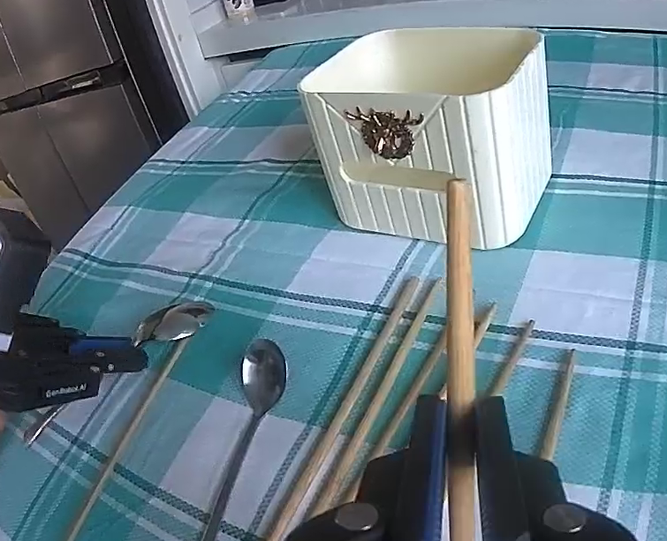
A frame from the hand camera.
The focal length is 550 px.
How far does the cream ribbed holder located at (438, 137) lie from the point of view of this shot?
Answer:
33.8 cm
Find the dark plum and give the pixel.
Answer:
The camera can't see the dark plum from here.
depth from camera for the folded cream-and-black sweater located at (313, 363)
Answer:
I don't see any folded cream-and-black sweater in this image.
Need depth of the wooden chopstick located at (458, 292) from the camera.
Answer:
13.7 cm
